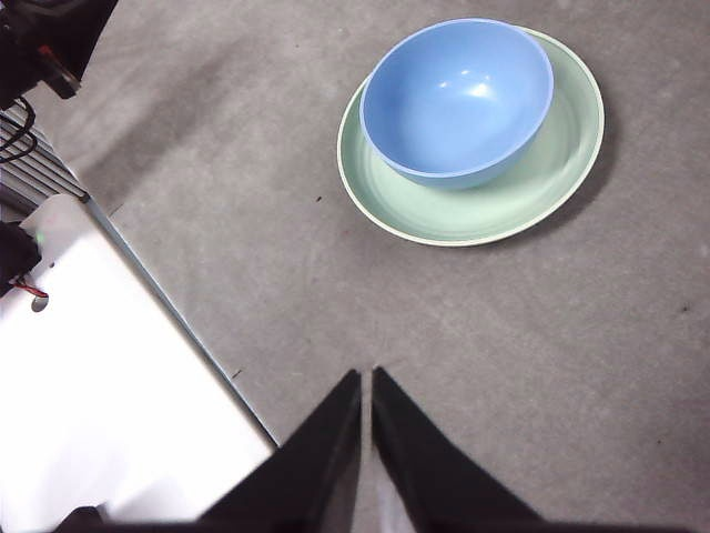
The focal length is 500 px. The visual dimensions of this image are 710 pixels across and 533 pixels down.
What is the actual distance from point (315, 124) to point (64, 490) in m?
0.362

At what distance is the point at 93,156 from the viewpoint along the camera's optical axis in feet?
1.717

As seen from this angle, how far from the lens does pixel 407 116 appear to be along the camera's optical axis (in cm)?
40.5

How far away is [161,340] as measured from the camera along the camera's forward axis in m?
0.413

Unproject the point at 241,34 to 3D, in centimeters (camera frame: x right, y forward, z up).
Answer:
(-13.0, 53.2, 24.3)

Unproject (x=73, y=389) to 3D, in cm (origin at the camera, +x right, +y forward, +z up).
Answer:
(-24.2, 41.9, -10.4)

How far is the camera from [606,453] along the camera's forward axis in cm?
29.8

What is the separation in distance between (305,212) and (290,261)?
0.045 meters

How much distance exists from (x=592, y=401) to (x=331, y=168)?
270mm

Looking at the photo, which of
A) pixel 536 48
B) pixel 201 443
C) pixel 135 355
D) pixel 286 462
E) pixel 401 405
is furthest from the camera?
pixel 135 355

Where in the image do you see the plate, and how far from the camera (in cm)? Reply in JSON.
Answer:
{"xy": [555, 167], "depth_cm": 36.7}

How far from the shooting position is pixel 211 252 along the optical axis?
43.5 cm

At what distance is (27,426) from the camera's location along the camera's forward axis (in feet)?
1.371

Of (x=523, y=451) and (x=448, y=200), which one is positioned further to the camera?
(x=448, y=200)

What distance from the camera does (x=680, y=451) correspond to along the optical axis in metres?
0.288

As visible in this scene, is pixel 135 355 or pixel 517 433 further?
pixel 135 355

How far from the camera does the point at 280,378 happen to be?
373 mm

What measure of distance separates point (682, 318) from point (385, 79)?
26.5 centimetres
